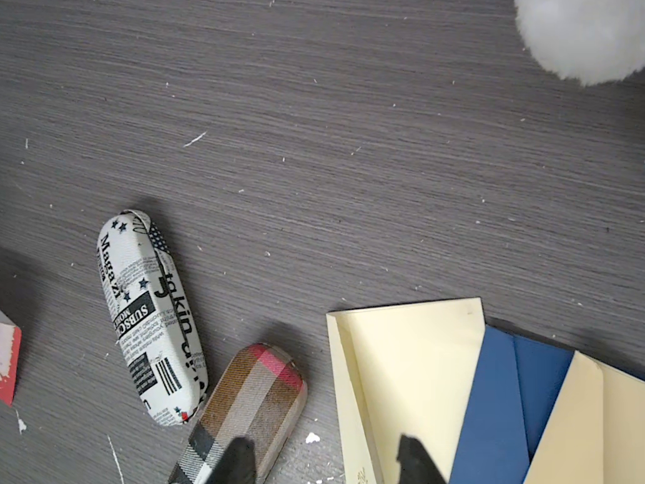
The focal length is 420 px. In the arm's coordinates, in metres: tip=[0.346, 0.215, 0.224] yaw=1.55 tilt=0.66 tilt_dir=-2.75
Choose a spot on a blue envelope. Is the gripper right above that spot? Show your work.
Blue envelope: at (519, 366)
Going straight down, the gripper lands at: (423, 338)
Offset right in the picture: about 0.060 m
Offset up in the picture: about -0.014 m
Picture right, in the arm's axes = (cos(yaw), sin(yaw)) = (cos(1.55), sin(1.55)) = (0.021, 1.000)
Picture up, in the arm's axes = (-sin(yaw), cos(yaw)) = (-1.000, 0.021)
Move = offset right * picture right + offset up * picture up = 0.060 * (0.021, 1.000) + (-0.014) * (-1.000, 0.021) = (0.015, 0.060) m
Target = tip + move = (0.346, 0.215) + (0.015, 0.060) = (0.361, 0.275) m
Length of the move = sqrt(0.015^2 + 0.060^2) = 0.062 m
Lined up (within 0.02 m)? 0.062 >= 0.02, so no
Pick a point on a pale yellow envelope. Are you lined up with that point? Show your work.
Pale yellow envelope: at (403, 351)
Going straight down, the gripper lands at: (423, 338)
Offset right in the picture: about -0.014 m
Offset up in the picture: about -0.009 m
Picture right, in the arm's axes = (cos(yaw), sin(yaw)) = (cos(1.55), sin(1.55)) = (0.021, 1.000)
Picture up, in the arm's axes = (-sin(yaw), cos(yaw)) = (-1.000, 0.021)
Move = offset right * picture right + offset up * picture up = -0.014 * (0.021, 1.000) + (-0.009) * (-1.000, 0.021) = (0.009, -0.014) m
Target = tip + move = (0.346, 0.215) + (0.009, -0.014) = (0.355, 0.201) m
Length of the move = sqrt(0.009^2 + (-0.014)^2) = 0.017 m
Lined up (within 0.02 m)? 0.017 < 0.02, so yes
